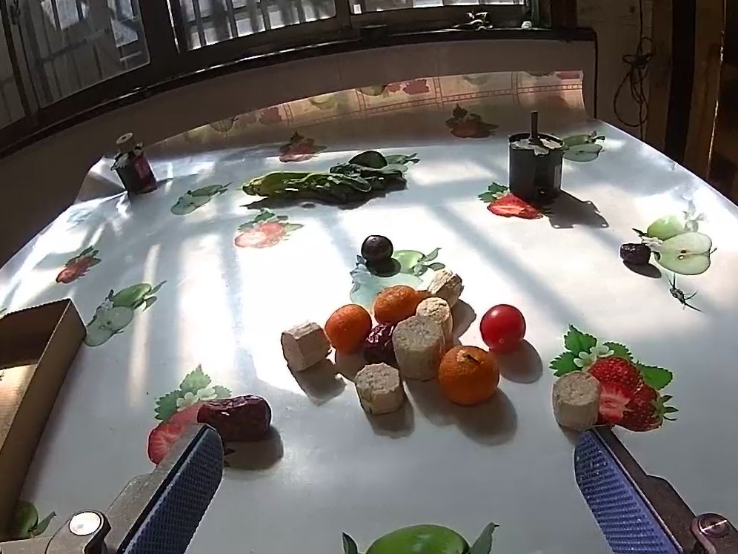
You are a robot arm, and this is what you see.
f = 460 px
(1) If air were blown at the wrinkled dark red date from the outside inward toward the photo's middle, which way would the wrinkled dark red date be pushed, left or right?
1) left
2) right
Solution: 2
(2) In a depth map from this camera where larger values mean farther, would the wrinkled dark red date have a smaller value than the dark round plum?
1) no
2) yes
Solution: 2
(3) From the camera's angle, does the dark round plum head right if it's pushed away from the wrinkled dark red date?
1) no
2) yes
Solution: 2
(4) Pushing the small dark bottle at (136,169) in a straight line until it touches the dark round plum: which way does the small dark bottle at (136,169) travel in the camera's view, left or right?
1) right
2) left
Solution: 1
(5) Suppose the image is cut down the middle and the two halves trade places. Would the small dark bottle at (136,169) then sit in the left-hand half?
1) yes
2) no
Solution: 2
